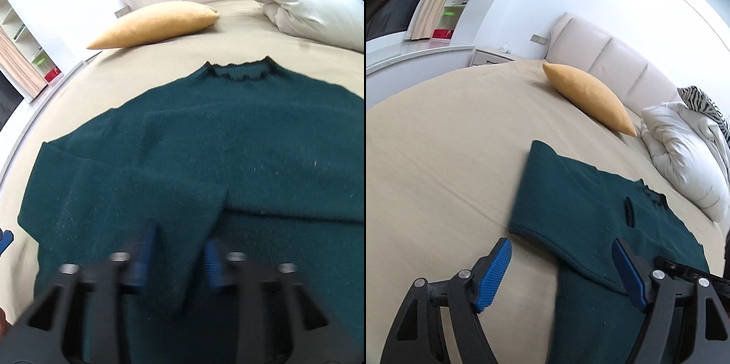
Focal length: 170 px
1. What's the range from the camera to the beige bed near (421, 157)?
~17.2 cm.
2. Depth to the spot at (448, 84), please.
~32.2 cm.
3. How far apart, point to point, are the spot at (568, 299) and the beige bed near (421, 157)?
~23.5 cm.
